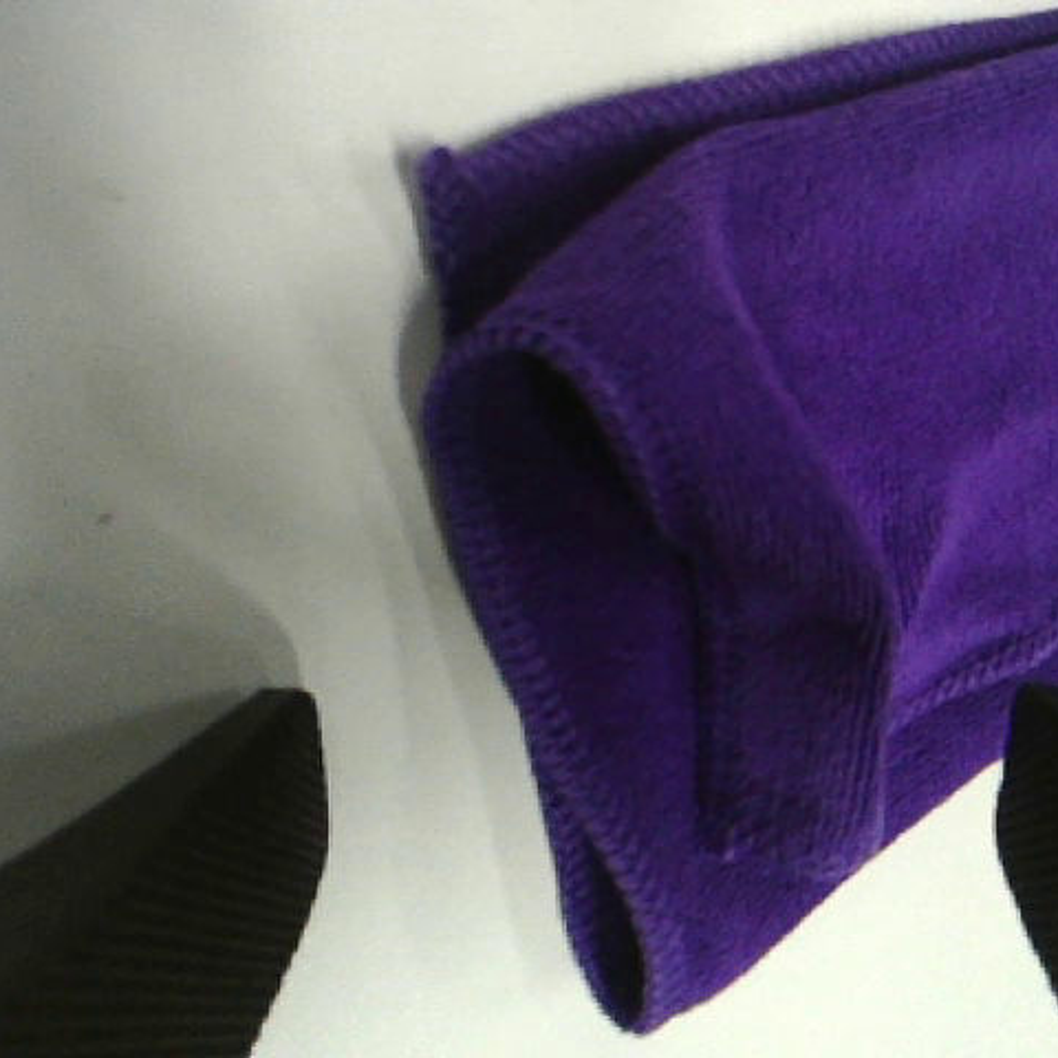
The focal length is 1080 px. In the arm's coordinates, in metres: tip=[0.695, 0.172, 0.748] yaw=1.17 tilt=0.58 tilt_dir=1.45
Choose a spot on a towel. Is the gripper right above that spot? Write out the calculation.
Towel: at (887, 373)
Going straight down, the gripper lands at: (582, 711)
Error right in the picture: about 0.050 m
Error up in the picture: about 0.040 m
Picture right, in the arm's axes = (cos(yaw), sin(yaw)) = (cos(1.17), sin(1.17)) = (0.390, 0.921)
Picture up, in the arm's axes = (-sin(yaw), cos(yaw)) = (-0.921, 0.390)
Move = error right * picture right + error up * picture up = 0.050 * (0.390, 0.921) + 0.040 * (-0.921, 0.390) = (-0.017, 0.062) m
New position = tip + move = (0.695, 0.172) + (-0.017, 0.062) = (0.678, 0.234) m
Distance to move = sqrt((-0.017)^2 + 0.062^2) = 0.064 m
Lined up (within 0.02 m)? 0.064 >= 0.02, so no
